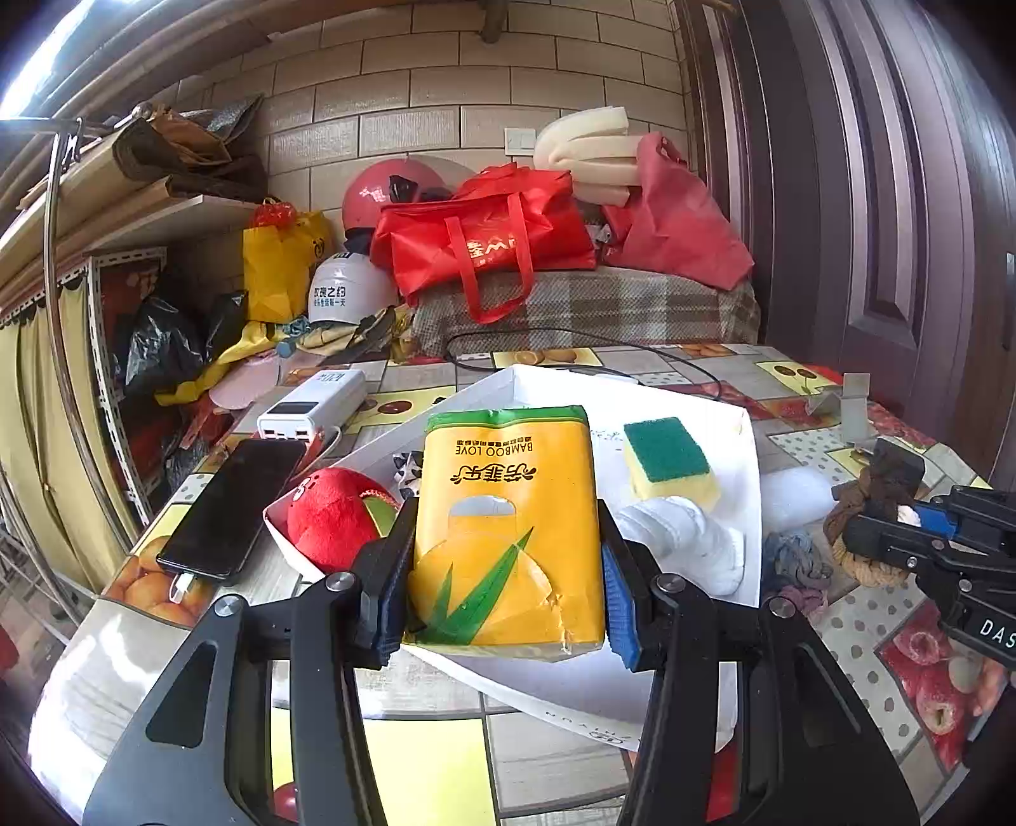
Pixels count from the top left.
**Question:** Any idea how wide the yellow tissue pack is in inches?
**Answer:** 1.8 in

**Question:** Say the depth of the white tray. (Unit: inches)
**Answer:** 7.9 in

